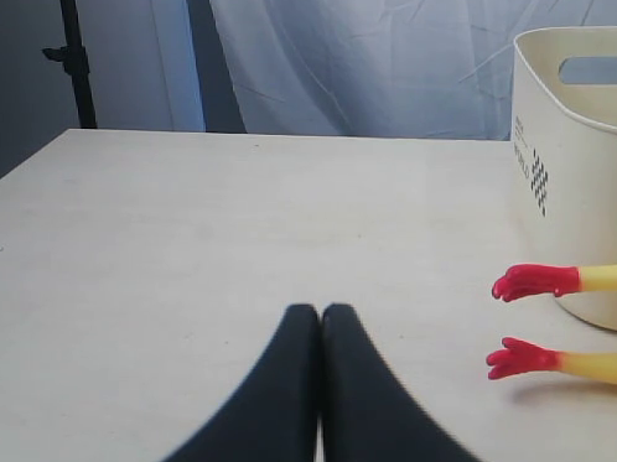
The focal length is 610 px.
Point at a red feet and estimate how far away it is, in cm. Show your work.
Pixel: (522, 357)
Opposite edges: (487, 361), (553, 350)
Apparent size = √((553 - 487)² + (361 - 350)²) = 67 px
Actual size ≈ 3.9 cm
Depth = focal length × actual size / apparent size = 610 × 3.9 / 67 = 35.5 cm
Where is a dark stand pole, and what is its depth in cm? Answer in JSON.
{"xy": [73, 56], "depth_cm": 80.6}
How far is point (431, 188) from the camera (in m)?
0.581
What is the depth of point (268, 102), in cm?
98.3
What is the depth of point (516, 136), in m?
0.489
